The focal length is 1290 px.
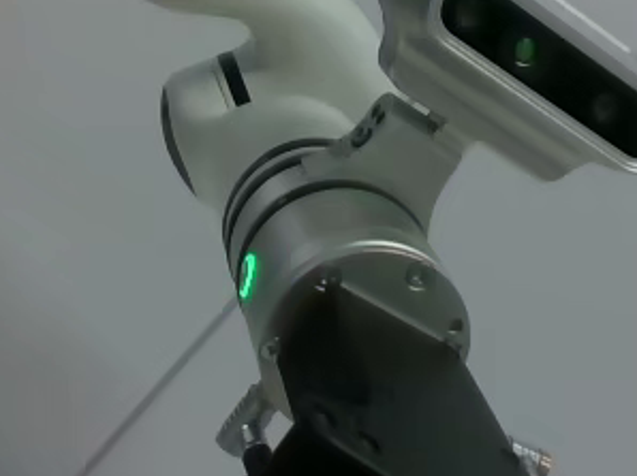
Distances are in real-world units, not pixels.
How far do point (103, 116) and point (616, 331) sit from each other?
11.97 inches

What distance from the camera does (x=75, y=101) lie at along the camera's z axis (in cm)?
67.4

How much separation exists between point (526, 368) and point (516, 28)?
18.85 inches

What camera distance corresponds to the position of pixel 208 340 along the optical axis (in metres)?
0.699

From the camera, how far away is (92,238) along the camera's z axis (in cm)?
68.4

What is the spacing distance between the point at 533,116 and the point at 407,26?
0.032 metres

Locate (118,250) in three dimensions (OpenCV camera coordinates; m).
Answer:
(-0.105, 0.007, 0.686)

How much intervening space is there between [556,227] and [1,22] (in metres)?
0.313

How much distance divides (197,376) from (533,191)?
0.209 metres

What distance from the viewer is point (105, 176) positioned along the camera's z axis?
2.234 feet

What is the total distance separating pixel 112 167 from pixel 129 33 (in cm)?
7.0

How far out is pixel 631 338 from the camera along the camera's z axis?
28.33 inches

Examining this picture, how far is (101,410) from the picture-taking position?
697 mm

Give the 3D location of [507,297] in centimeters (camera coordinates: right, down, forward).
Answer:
(10.4, 3.3, 71.1)

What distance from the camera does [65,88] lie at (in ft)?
2.209

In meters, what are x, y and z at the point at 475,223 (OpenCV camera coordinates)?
(0.086, -0.008, 0.704)

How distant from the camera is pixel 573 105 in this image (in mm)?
266

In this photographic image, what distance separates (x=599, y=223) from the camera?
0.709m
